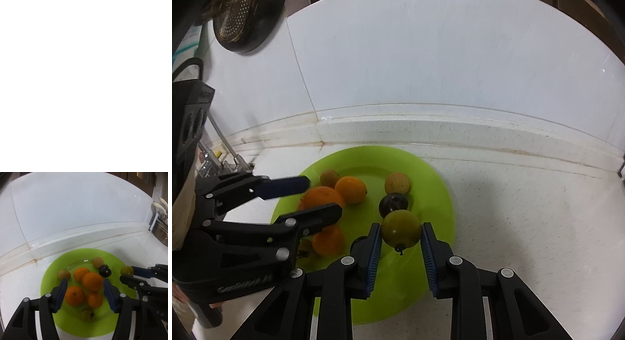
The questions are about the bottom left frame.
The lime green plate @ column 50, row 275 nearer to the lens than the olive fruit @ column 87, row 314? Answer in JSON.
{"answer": false}
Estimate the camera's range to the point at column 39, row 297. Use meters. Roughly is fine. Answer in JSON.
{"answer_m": 0.15}
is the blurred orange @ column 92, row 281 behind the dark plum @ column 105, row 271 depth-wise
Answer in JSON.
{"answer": false}
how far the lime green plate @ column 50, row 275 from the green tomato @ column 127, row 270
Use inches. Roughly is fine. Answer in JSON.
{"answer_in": 6}
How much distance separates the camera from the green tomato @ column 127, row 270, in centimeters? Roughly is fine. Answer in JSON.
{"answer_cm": 13}
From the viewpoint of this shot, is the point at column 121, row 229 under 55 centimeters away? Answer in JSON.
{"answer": true}
